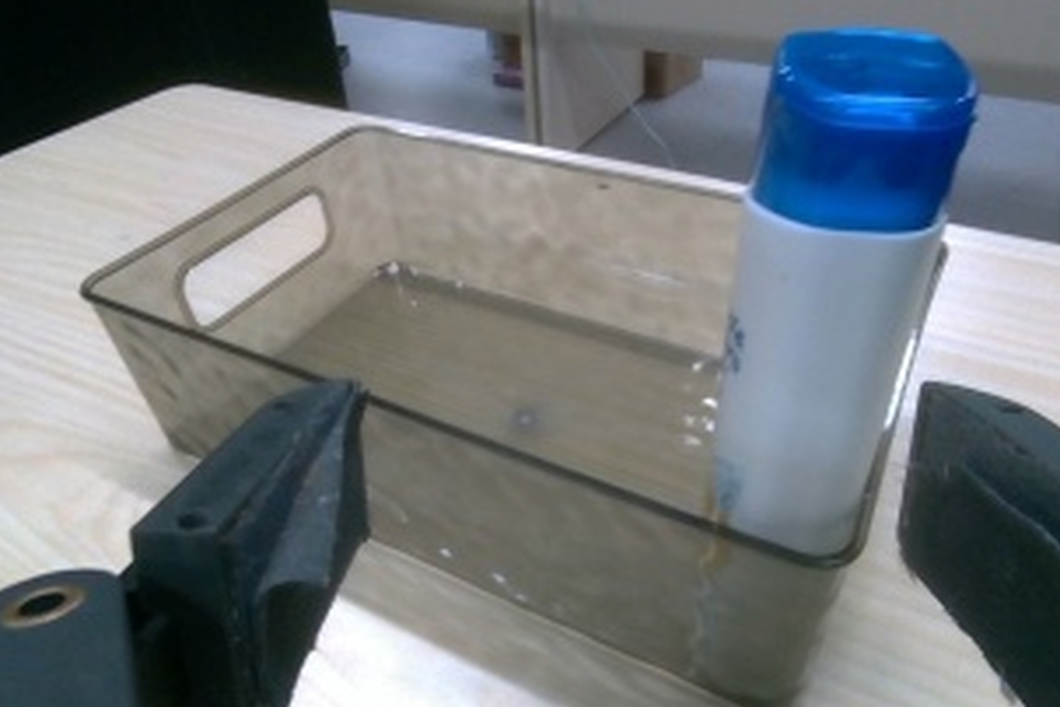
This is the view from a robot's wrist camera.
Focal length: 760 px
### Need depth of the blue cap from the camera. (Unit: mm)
117 mm

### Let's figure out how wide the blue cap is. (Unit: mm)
32 mm

